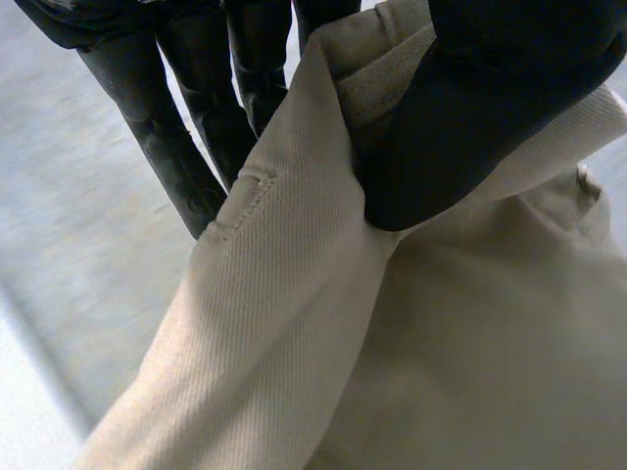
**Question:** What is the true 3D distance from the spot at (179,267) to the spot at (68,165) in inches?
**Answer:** Approx. 10.8 inches.

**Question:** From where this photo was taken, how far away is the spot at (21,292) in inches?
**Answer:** Approx. 24.4 inches.

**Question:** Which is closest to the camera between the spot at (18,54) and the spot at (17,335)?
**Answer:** The spot at (17,335).

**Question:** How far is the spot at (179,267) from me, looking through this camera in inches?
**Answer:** Approx. 24.3 inches.

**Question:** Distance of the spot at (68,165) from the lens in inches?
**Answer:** Approx. 26.0 inches.

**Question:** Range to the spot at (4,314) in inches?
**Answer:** Approx. 23.8 inches.

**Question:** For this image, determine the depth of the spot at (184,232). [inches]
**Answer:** Approx. 24.8 inches.

